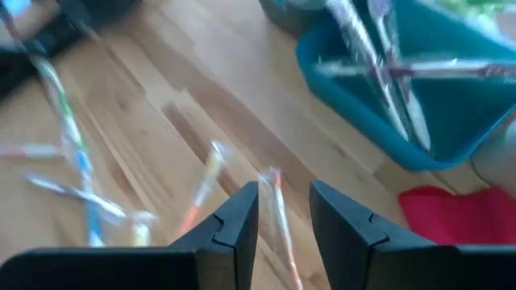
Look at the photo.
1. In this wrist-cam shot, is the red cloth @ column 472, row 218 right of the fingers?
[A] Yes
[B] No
A
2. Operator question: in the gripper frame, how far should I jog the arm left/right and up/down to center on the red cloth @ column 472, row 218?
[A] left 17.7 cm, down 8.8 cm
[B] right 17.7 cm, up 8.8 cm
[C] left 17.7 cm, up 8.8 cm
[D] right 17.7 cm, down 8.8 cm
D
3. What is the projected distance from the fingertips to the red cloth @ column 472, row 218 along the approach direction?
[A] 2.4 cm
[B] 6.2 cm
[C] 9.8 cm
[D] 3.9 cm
C
